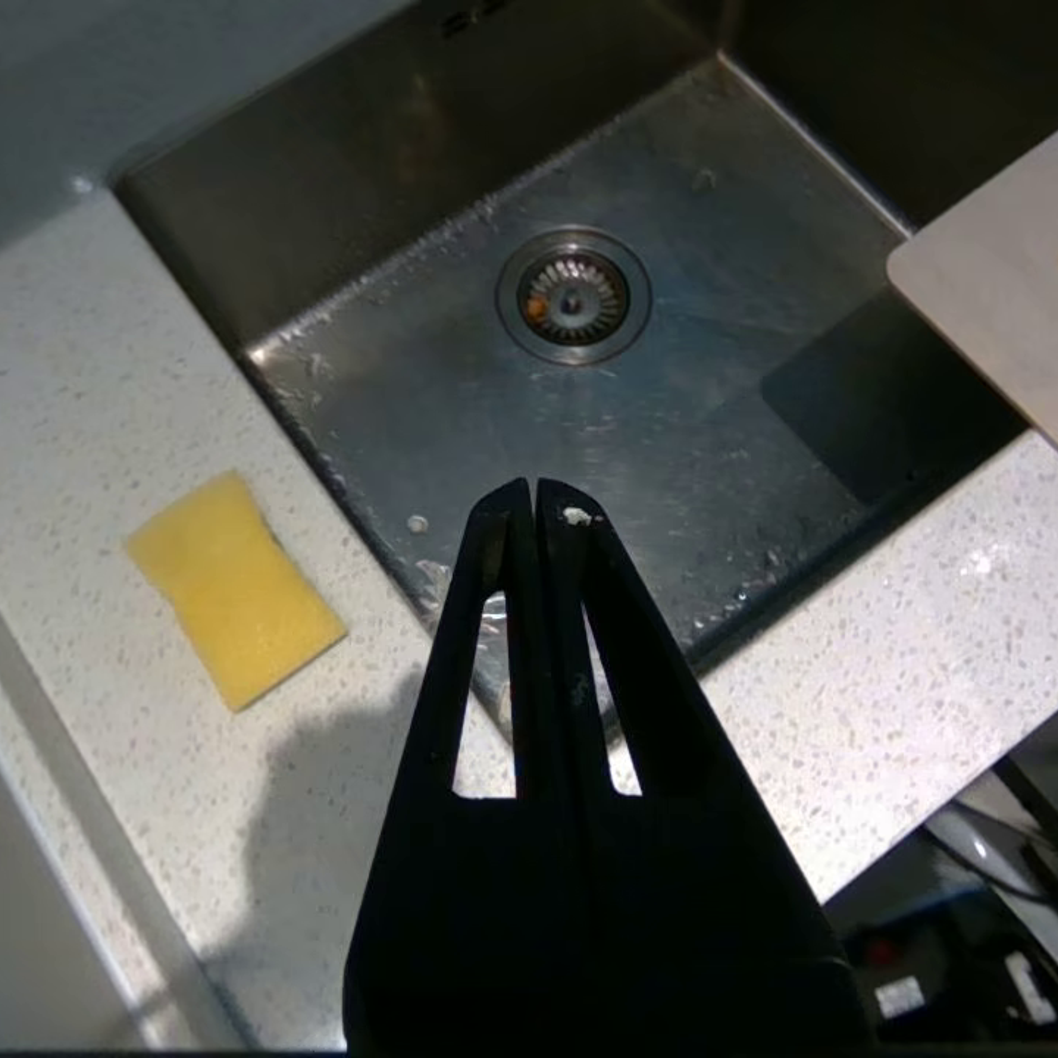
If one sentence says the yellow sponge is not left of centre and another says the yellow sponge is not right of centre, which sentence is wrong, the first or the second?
the first
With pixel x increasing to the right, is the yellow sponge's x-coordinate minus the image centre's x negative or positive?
negative
